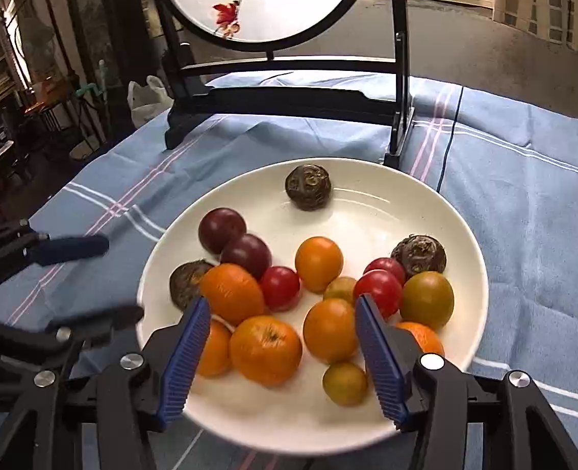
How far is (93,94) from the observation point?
4.863 ft

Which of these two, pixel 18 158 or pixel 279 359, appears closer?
pixel 279 359

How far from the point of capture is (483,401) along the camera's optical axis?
0.065m

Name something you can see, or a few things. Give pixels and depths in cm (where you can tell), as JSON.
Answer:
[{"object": "red tomato", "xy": [379, 290]}, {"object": "white plate", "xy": [384, 200], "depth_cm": 27.2}]

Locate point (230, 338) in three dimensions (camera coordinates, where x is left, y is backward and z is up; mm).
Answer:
(35, -181, -63)

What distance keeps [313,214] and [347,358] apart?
0.150m

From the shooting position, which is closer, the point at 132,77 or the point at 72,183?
the point at 72,183

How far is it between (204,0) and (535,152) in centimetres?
48.6

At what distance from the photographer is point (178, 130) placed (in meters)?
0.463

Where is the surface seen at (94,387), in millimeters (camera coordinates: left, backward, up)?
(54, -68, -43)

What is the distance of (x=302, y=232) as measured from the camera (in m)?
0.277

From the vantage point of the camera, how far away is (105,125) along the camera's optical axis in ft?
5.239

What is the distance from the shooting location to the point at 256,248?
22.6 centimetres

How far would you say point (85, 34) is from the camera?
4.010 feet

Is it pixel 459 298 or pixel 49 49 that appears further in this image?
pixel 49 49

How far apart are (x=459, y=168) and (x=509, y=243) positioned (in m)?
0.117

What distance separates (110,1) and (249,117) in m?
1.271

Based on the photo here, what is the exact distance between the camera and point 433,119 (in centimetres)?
39.9
